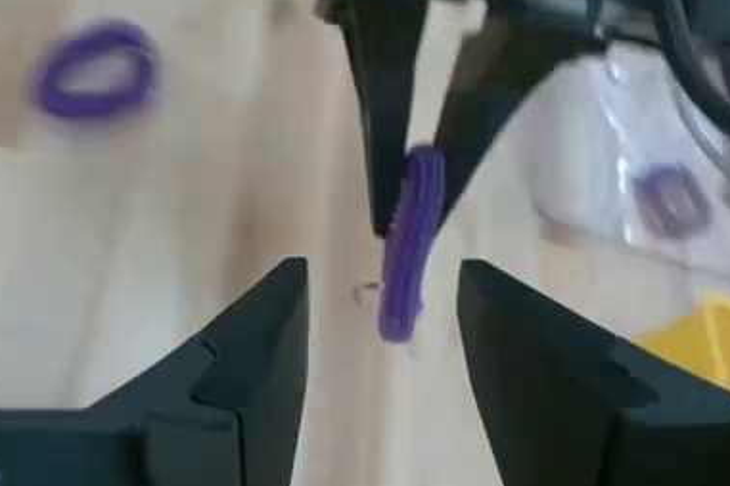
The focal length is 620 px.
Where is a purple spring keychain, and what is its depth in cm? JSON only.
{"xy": [420, 205], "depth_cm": 17.8}
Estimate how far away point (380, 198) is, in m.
0.190
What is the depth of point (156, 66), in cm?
27.6
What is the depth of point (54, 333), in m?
0.219
